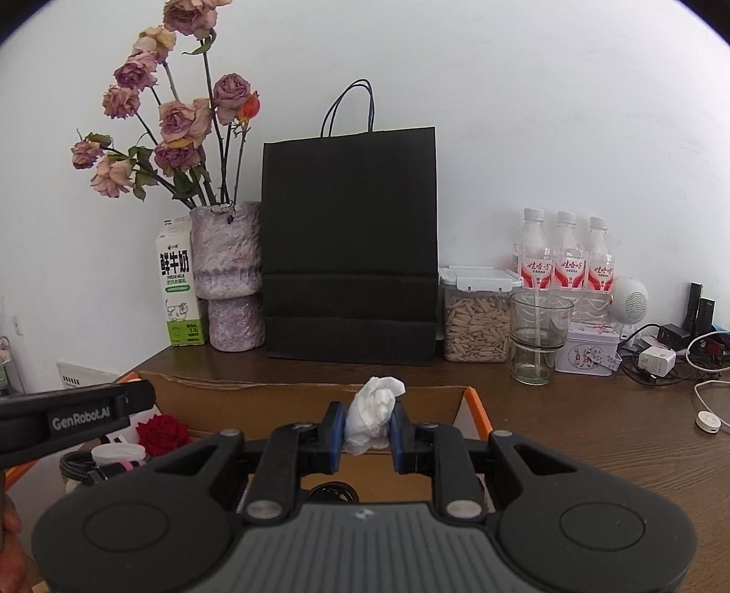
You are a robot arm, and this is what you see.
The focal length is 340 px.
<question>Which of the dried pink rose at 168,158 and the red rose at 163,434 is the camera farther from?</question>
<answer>The dried pink rose</answer>
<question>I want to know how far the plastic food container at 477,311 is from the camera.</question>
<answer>449 millimetres</answer>
